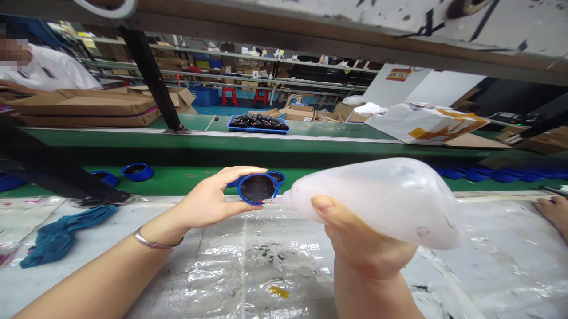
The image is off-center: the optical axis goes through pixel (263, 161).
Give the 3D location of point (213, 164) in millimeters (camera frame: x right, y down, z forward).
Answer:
(-289, 24, 815)

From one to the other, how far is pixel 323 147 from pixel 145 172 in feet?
2.509

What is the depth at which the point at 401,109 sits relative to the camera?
81.2cm

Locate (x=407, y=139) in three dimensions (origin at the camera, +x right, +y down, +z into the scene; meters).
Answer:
(0.834, -0.173, 0.806)

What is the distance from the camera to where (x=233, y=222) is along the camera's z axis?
31.3 centimetres

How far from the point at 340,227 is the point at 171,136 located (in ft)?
2.469

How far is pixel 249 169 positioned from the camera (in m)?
0.200

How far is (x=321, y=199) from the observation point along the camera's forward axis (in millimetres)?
104

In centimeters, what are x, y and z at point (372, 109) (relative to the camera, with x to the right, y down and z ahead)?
(79.9, -51.0, 102.6)

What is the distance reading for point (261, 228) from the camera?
30.7 centimetres

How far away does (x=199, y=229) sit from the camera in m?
0.293

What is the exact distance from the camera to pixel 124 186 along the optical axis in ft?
1.273

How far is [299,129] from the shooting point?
2.704 ft

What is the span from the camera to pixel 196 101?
3071 mm
